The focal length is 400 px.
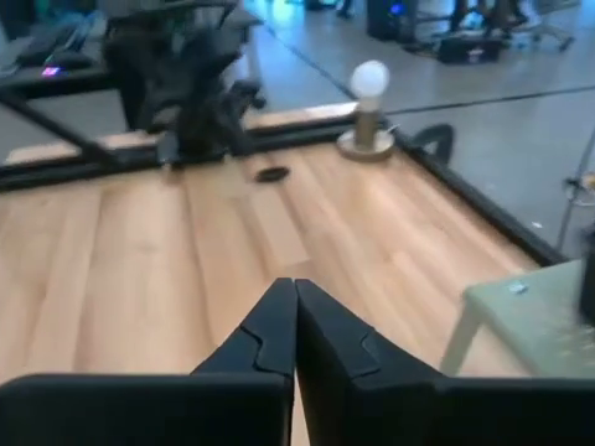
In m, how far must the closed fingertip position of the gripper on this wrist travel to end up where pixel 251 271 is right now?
0.383

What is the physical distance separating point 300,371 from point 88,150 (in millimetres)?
685

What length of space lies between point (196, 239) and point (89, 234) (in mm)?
157

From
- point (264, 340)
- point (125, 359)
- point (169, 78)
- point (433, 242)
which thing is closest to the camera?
point (264, 340)

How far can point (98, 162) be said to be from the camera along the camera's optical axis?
67.9 cm

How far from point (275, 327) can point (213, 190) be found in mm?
586

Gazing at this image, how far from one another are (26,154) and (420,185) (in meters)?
0.732

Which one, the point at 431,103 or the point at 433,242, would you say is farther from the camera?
the point at 431,103

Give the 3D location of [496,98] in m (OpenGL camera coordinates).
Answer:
(1.572, 0.991, -3.328)

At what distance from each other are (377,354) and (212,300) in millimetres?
403

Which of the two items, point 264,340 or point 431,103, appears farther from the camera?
point 431,103

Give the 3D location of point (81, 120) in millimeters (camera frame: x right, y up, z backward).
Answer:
(-597, 283, -1051)

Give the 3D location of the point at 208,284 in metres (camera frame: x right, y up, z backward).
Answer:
(-0.106, -0.073, -0.467)

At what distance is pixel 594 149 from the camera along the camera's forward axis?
8.466 feet

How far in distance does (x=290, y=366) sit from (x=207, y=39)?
463mm

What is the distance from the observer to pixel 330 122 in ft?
2.691

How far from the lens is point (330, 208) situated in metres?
0.597

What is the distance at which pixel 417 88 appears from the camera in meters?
3.564

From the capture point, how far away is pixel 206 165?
708mm

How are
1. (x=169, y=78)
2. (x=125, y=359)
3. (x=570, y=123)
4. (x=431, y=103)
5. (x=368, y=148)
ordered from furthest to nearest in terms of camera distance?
(x=431, y=103)
(x=570, y=123)
(x=368, y=148)
(x=169, y=78)
(x=125, y=359)

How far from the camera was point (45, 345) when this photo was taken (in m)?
0.391

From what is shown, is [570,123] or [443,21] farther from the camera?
[443,21]

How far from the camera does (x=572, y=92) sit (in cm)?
342.5

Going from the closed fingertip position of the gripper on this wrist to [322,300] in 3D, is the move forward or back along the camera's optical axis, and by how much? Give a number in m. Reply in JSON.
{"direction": "back", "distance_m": 0.019}

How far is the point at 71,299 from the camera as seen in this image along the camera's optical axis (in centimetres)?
44.3

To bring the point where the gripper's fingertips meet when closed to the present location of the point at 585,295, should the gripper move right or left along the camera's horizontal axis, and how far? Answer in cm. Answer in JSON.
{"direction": "right", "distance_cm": 14.9}

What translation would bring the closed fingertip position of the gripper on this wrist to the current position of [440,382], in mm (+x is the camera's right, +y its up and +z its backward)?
(13, 5, 72)
